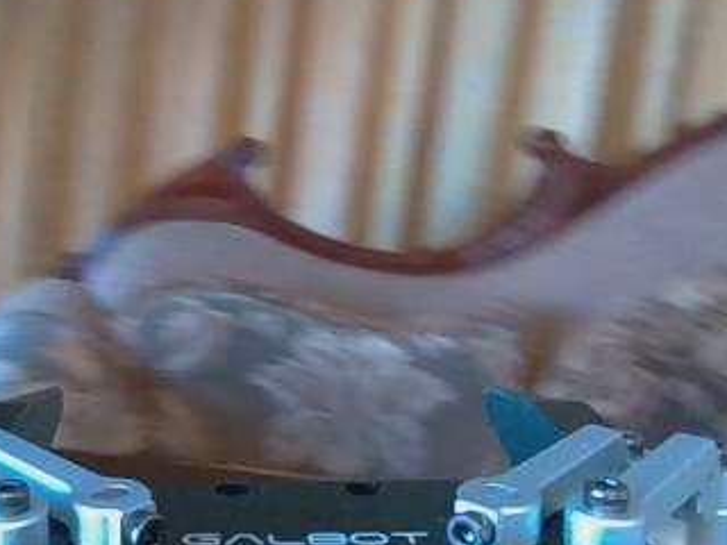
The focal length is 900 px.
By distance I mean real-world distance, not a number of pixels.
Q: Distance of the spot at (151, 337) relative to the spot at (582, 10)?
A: Roughly 134 centimeters
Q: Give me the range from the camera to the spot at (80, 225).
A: Roughly 219 centimeters
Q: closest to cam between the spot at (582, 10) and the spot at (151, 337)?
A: The spot at (151, 337)
